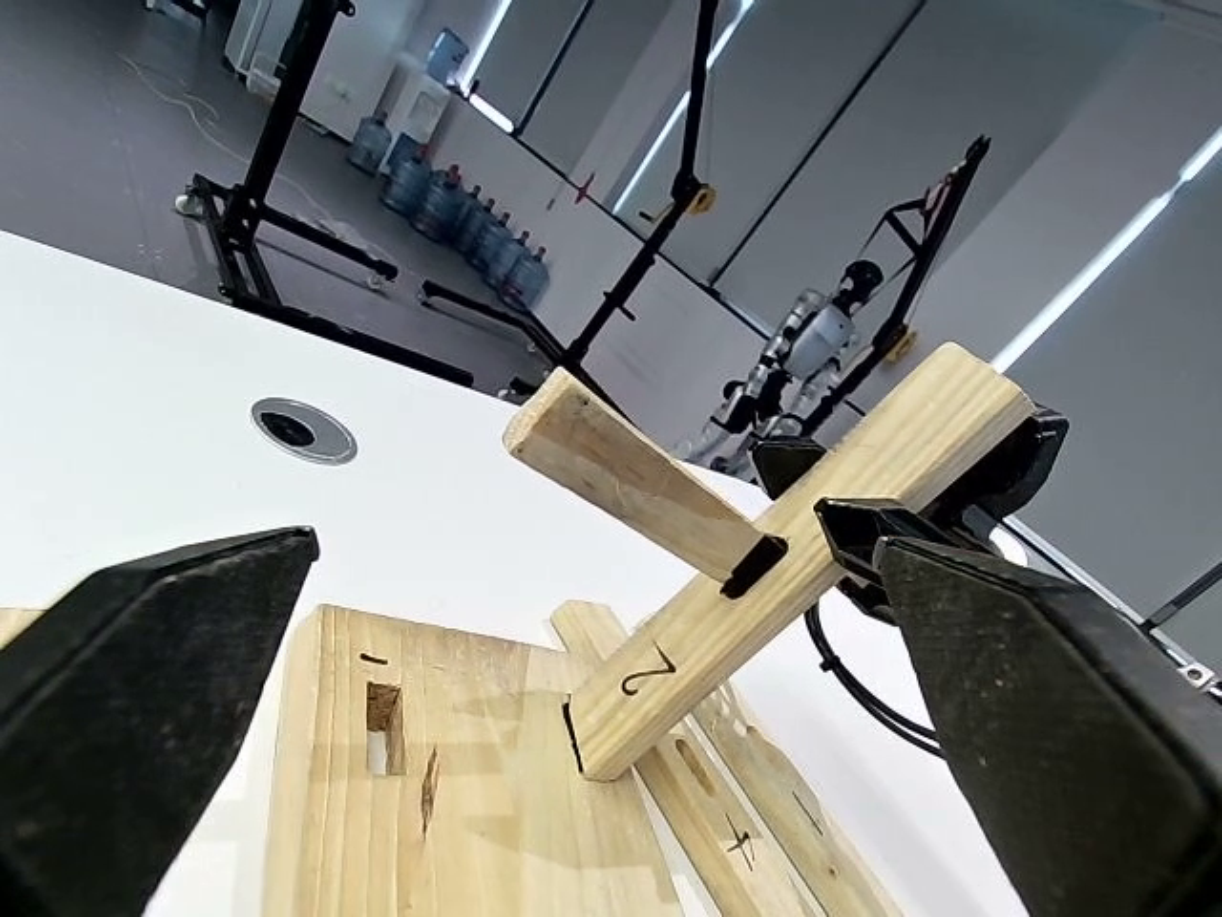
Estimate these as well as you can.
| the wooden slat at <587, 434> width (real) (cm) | 2.7 |
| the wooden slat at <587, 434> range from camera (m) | 0.163 |
